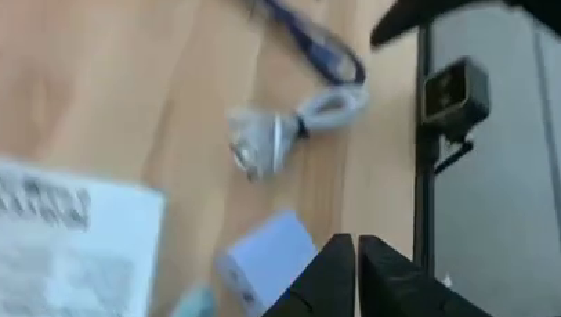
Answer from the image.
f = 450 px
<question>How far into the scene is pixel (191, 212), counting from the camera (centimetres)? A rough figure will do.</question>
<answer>~24cm</answer>
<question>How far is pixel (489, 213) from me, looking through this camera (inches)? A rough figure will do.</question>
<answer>~62in</answer>
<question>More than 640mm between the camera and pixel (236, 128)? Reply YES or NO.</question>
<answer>NO</answer>
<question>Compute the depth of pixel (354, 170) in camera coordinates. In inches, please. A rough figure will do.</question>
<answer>~12in</answer>
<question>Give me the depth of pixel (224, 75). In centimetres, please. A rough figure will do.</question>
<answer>~29cm</answer>
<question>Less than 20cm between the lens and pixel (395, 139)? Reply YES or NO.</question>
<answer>NO</answer>
